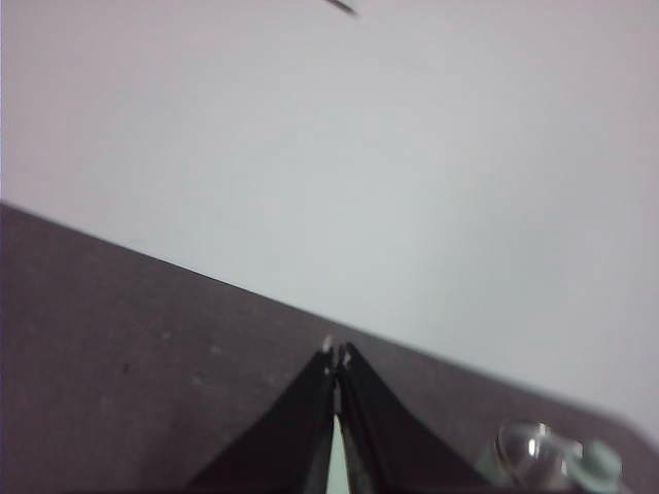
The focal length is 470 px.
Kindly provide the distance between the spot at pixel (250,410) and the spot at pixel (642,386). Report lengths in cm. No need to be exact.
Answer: Around 91 cm.
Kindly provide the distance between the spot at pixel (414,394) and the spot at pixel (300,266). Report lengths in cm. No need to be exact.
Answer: Around 28 cm.
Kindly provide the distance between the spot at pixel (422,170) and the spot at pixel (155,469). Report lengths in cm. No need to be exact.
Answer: Around 58 cm.
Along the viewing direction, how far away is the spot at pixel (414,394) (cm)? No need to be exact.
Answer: Around 74 cm.
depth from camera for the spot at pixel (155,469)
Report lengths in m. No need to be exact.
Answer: Around 0.42 m.
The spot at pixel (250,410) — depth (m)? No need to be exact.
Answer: Around 0.54 m.
